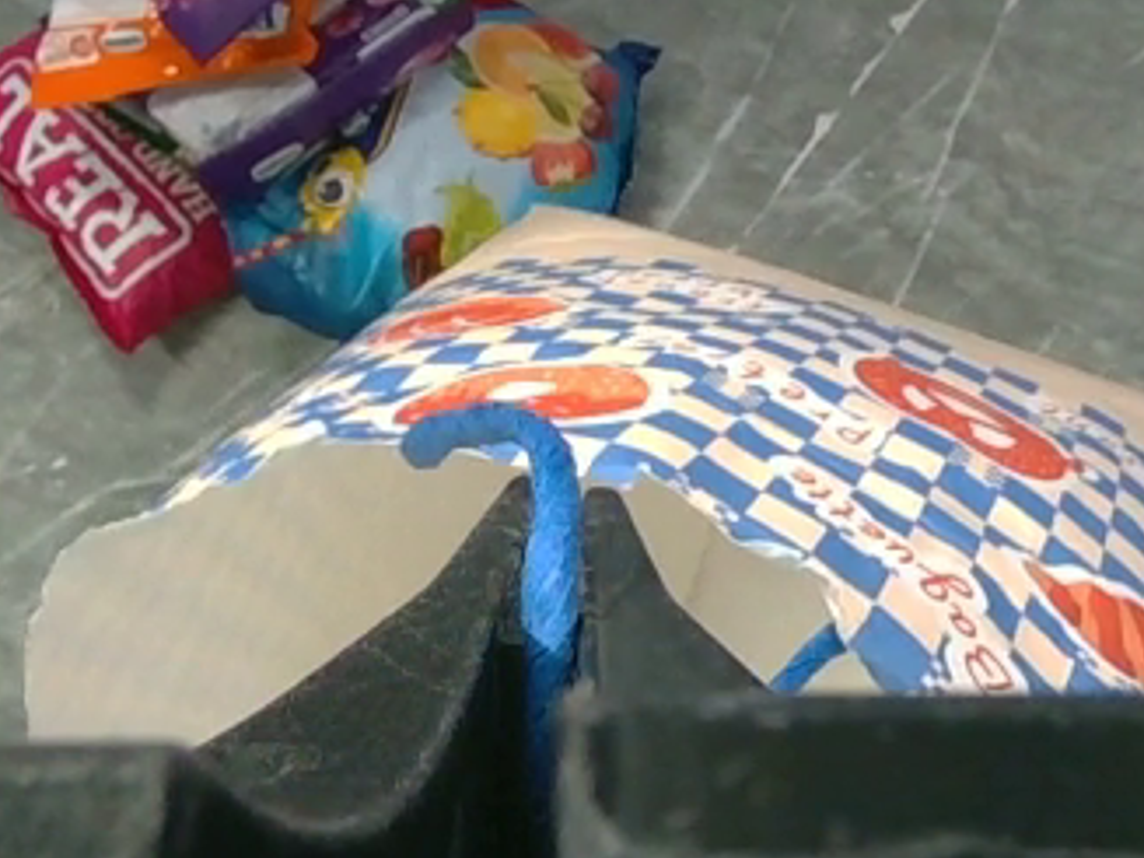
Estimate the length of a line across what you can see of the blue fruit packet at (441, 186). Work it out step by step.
True size ≈ 18.6 cm
Opposite edges: (287, 318), (601, 50)
Size in the image = √((601 - 287)² + (318 - 50)²) = 413 px
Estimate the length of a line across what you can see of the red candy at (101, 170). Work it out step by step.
True size ≈ 6.1 cm
Opposite edges: (37, 225), (141, 137)
Size in the image = √((141 - 37)² + (225 - 137)²) = 136 px
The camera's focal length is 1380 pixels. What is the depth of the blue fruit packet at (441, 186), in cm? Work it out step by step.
Depth = focal length × true size / size in the image = 1380 × 18.6 / 413 = 62.2 cm
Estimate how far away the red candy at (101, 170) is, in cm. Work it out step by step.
Depth = focal length × true size / size in the image = 1380 × 6.1 / 136 = 61.9 cm
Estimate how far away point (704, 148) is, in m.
0.646
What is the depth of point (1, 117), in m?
0.635
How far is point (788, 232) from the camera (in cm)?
61.7
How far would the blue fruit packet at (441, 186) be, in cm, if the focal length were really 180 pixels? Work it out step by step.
Depth = focal length × true size / size in the image = 180 × 18.6 / 413 = 8.1 cm
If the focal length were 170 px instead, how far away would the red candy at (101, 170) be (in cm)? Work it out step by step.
Depth = focal length × true size / size in the image = 170 × 6.1 / 136 = 7.6 cm
